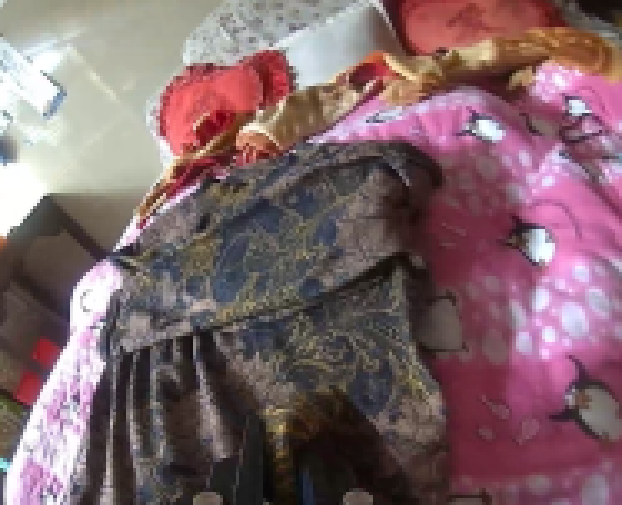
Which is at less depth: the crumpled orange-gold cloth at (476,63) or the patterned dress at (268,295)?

the patterned dress

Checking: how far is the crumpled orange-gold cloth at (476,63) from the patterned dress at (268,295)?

around 44.4 centimeters

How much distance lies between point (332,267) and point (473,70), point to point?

around 40.3 centimeters

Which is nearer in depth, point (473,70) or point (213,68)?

point (473,70)

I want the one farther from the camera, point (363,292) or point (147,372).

point (147,372)

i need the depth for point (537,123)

around 34.7 centimeters

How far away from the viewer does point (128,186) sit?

around 157.9 centimeters

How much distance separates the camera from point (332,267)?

around 25.3 centimeters

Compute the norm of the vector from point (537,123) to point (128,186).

around 166.8 centimeters

